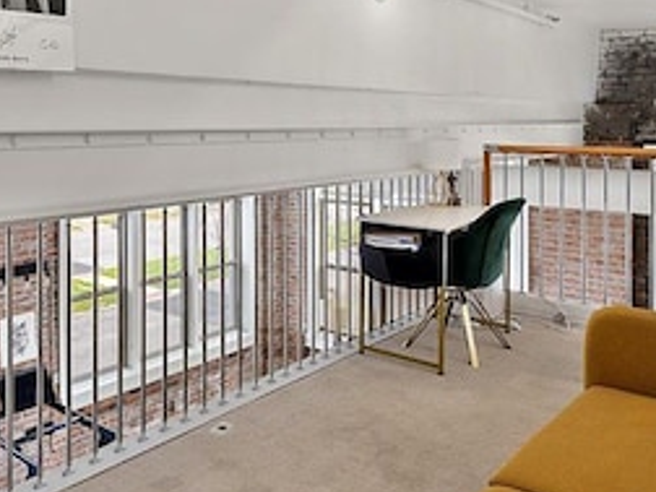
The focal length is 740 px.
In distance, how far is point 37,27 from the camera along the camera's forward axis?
230cm

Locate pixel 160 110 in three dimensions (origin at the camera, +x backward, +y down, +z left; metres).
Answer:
(-2.98, -0.57, 0.71)

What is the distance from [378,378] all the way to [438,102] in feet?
7.07

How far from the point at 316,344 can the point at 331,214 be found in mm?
792

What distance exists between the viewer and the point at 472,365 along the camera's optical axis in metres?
4.40

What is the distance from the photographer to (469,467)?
324 cm

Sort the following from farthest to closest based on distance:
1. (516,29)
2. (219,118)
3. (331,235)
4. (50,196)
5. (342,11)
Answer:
(516,29)
(331,235)
(342,11)
(219,118)
(50,196)

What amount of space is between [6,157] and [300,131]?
1.88 m

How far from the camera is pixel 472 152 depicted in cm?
550

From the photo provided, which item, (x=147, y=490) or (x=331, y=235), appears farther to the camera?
(x=331, y=235)

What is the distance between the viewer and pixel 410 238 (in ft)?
13.6

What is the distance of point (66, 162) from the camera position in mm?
2635

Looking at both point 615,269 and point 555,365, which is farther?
point 615,269

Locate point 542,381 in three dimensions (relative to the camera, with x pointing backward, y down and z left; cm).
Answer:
(-426, 65, -105)

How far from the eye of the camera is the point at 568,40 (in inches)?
286

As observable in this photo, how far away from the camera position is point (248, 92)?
352 centimetres

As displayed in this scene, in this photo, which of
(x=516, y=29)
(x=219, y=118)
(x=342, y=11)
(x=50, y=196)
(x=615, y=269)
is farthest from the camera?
(x=615, y=269)

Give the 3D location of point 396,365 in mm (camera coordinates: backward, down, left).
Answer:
(-4350, 623, -335)

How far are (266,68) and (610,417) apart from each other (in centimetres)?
199

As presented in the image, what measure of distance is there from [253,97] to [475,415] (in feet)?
5.90

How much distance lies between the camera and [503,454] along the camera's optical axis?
133 inches

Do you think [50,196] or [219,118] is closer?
[50,196]

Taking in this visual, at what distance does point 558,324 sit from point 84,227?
3.17 m
